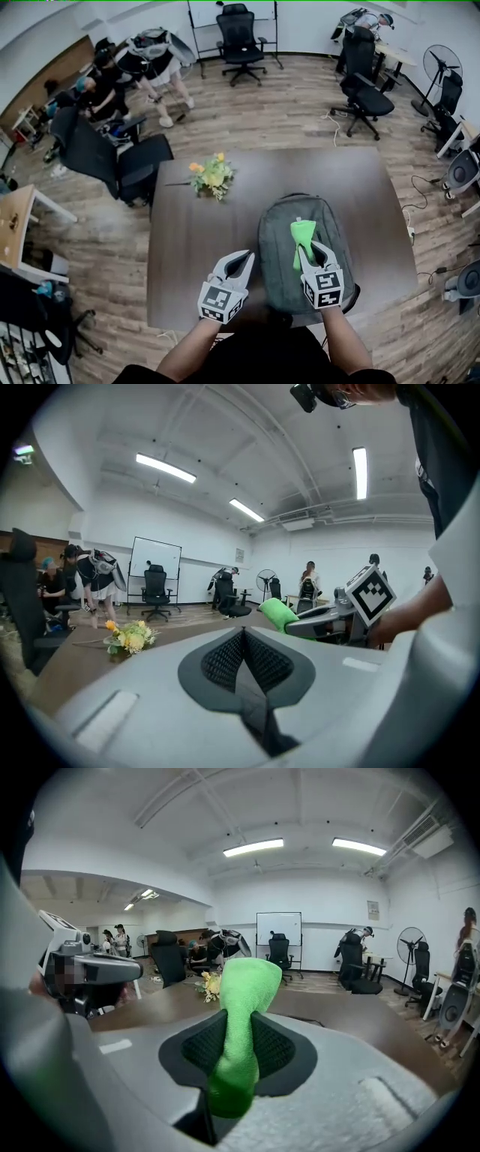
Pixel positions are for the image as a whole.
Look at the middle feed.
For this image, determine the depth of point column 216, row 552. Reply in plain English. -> 11.8 ft, roughly.
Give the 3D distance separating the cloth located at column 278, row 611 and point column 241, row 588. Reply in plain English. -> Just about 11.9 ft.
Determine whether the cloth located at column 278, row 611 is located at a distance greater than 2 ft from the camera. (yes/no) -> No.
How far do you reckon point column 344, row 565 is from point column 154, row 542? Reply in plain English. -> That's roughly 15.9 ft.
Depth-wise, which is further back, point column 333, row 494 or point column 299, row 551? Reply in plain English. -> Probably point column 299, row 551.
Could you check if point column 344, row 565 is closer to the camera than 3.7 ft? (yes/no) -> No.
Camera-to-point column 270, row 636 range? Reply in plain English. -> Roughly 0.3 ft from the viewpoint.
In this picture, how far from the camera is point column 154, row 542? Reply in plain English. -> 7.3 ft or so.
